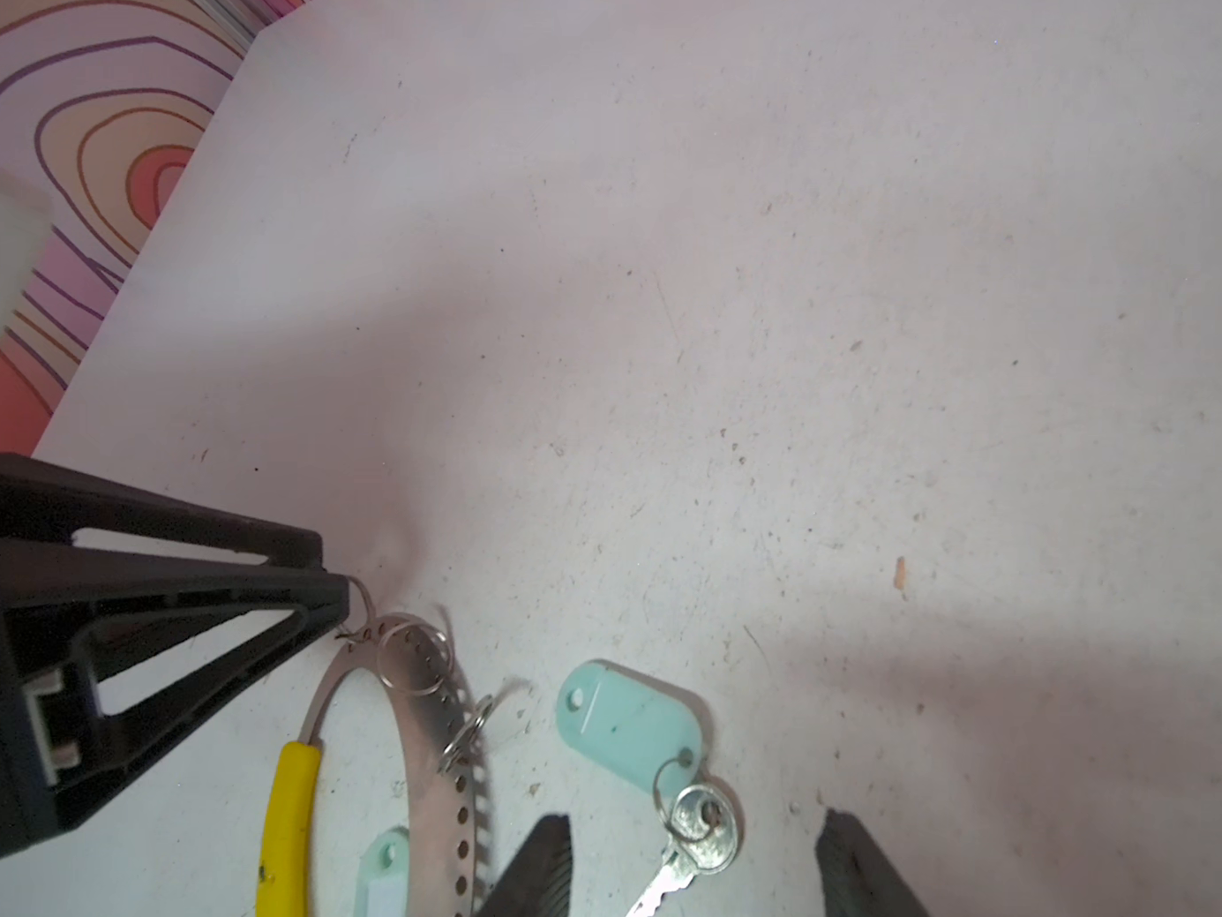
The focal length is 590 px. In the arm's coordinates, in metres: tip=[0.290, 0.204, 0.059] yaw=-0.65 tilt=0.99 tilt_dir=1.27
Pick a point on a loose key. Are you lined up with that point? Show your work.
Loose key: at (704, 839)
Spot straight below the gripper: (778, 831)
Gap right in the picture ≈ -0.019 m
Gap up in the picture ≈ -0.002 m
Picture right, in the arm's axes = (cos(yaw), sin(yaw)) = (cos(-0.65), sin(-0.65)) = (0.796, -0.605)
Picture up, in the arm's axes = (-sin(yaw), cos(yaw)) = (0.605, 0.796)
Move = gap right * picture right + gap up * picture up = -0.019 * (0.796, -0.605) + (-0.002) * (0.605, 0.796) = (-0.016, 0.010) m
New position = tip + move = (0.290, 0.204) + (-0.016, 0.010) = (0.274, 0.214) m
Distance to move = sqrt((-0.016)^2 + 0.010^2) = 0.019 m
Lined up (within 0.02 m)? 0.019 < 0.02, so yes
